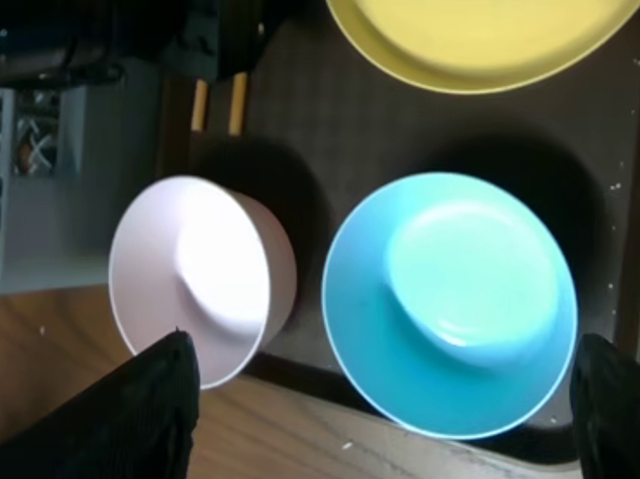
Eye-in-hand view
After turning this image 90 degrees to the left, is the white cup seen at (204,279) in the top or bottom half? bottom
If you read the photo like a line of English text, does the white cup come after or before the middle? before
